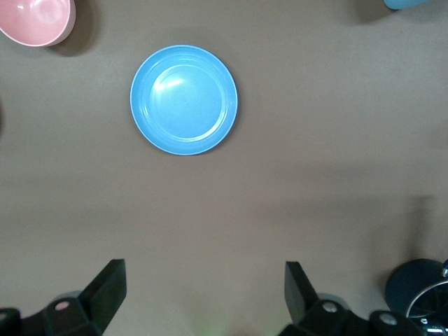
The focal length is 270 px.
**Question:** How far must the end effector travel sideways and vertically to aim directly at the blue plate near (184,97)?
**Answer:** Correction is 2.5 inches left and 6.0 inches up.

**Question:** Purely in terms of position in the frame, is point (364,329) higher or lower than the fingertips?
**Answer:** In the frame, point (364,329) appears lower than the fingertips.

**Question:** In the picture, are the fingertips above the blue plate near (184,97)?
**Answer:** No.

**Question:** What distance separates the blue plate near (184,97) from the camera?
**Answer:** About 20.2 inches.

